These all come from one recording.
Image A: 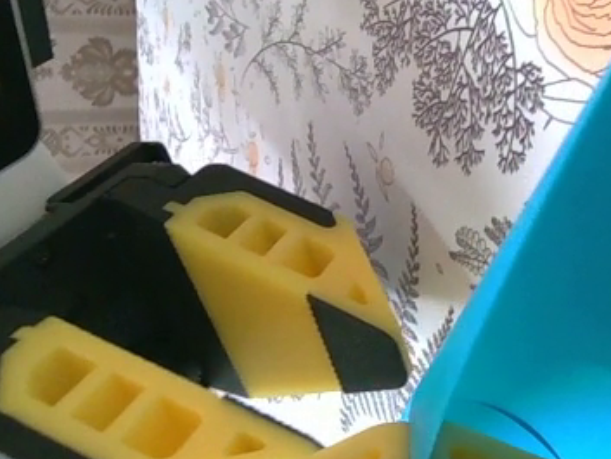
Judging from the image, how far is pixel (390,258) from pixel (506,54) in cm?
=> 7.5
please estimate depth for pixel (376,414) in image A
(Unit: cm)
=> 20.8
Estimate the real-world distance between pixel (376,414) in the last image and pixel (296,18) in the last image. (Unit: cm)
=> 13.4
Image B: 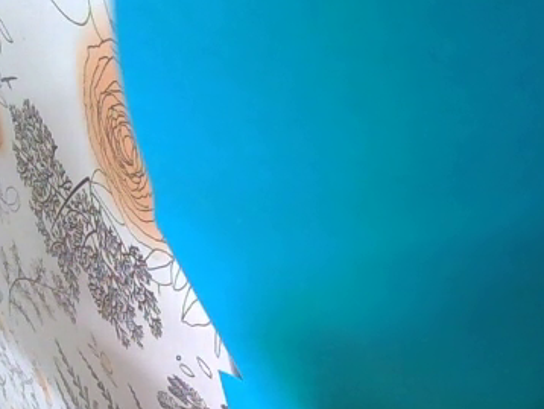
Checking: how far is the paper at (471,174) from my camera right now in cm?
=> 5.6
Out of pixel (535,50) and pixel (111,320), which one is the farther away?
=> pixel (111,320)
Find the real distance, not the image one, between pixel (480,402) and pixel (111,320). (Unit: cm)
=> 12.1
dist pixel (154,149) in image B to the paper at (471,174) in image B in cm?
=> 6.6
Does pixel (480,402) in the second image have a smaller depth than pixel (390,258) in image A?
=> Yes.
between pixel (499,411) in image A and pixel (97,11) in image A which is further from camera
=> pixel (97,11) in image A
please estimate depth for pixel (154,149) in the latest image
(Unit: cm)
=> 10.8
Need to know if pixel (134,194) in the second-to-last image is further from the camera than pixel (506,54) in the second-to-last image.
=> Yes.
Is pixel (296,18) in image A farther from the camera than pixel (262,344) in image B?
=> Yes.
